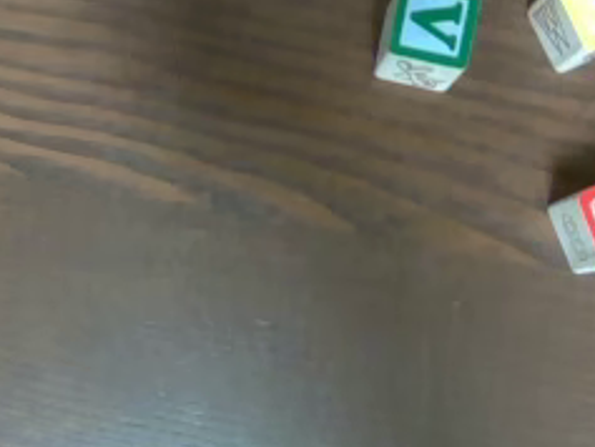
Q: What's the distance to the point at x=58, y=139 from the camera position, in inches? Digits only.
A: 12.7
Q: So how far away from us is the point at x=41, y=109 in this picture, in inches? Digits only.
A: 12.8
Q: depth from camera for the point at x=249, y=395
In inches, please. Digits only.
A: 12.5
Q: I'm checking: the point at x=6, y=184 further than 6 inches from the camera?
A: yes
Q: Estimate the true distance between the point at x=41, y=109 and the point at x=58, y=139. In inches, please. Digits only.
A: 0.6
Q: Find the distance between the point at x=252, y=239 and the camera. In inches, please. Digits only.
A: 12.8
